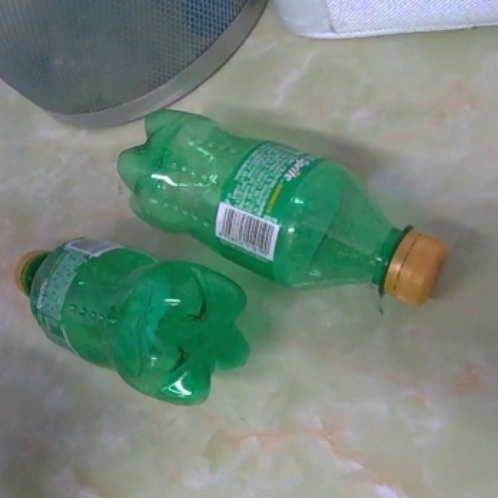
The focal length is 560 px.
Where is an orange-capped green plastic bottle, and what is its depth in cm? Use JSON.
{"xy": [281, 209], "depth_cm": 23.3}
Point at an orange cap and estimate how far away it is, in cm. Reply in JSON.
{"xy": [418, 262], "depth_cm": 22.5}
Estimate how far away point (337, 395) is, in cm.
25.2
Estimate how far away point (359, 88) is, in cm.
31.3
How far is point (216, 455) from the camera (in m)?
0.26
